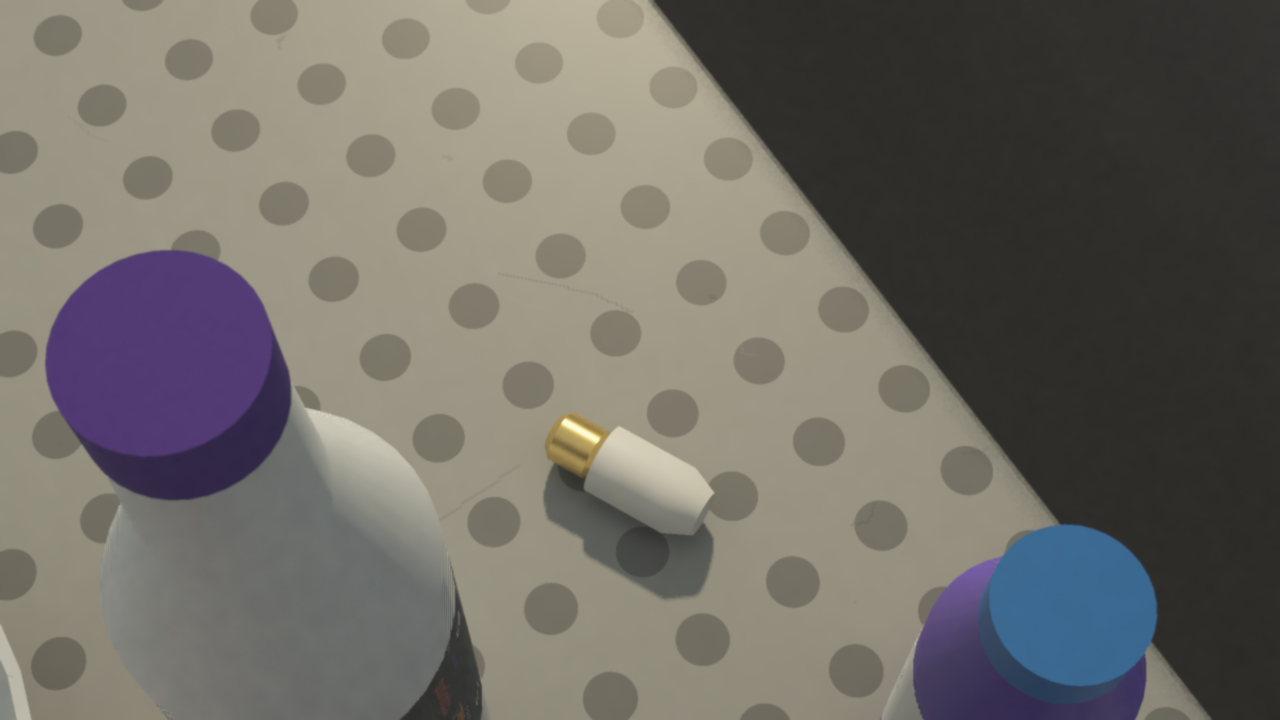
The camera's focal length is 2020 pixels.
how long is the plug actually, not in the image 4.3 centimeters
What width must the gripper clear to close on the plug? 1.8 centimeters
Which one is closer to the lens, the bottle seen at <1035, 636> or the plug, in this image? the bottle
